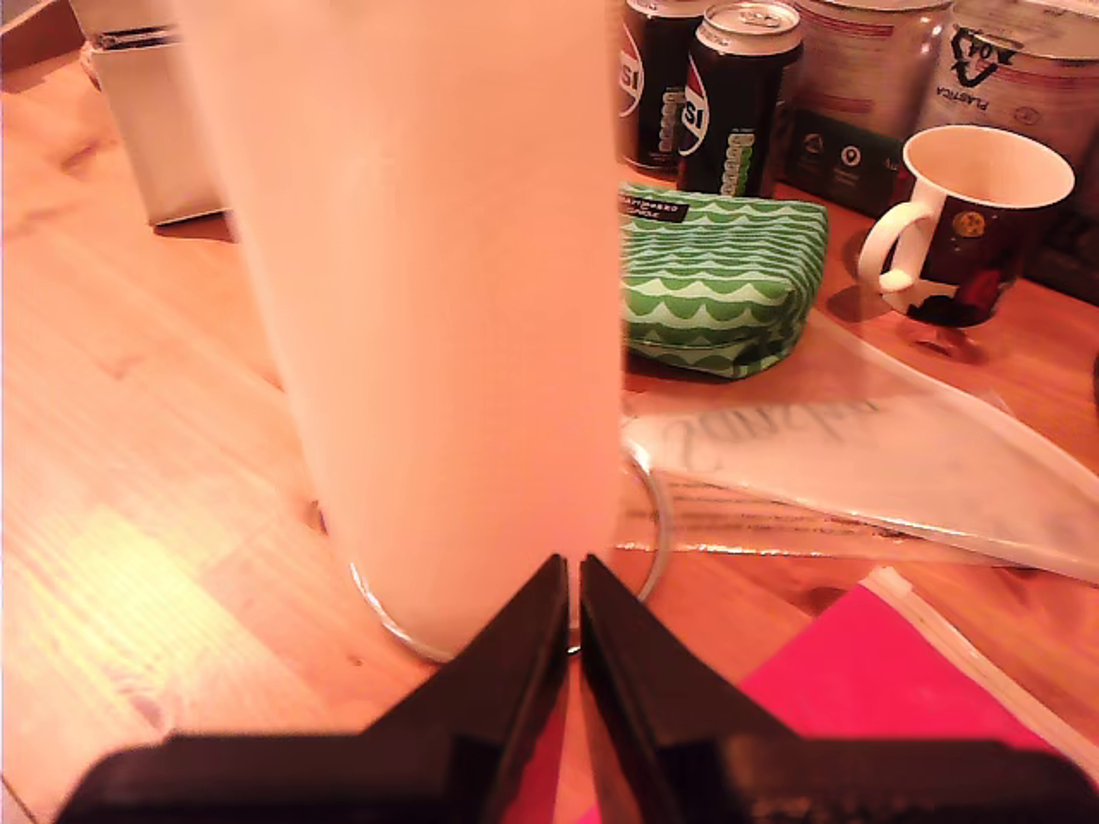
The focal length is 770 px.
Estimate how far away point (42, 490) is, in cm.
35.5
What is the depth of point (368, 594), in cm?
31.1
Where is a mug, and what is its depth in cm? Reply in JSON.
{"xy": [989, 184], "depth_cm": 41.7}
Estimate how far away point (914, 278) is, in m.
0.418
